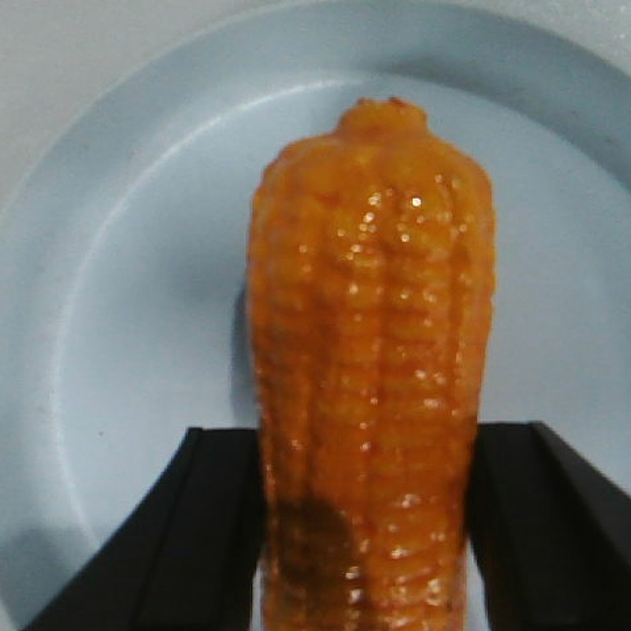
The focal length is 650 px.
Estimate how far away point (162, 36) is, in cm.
15.3
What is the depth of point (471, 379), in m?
0.107
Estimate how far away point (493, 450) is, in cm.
10.6
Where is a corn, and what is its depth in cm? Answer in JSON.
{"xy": [370, 275], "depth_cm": 9.8}
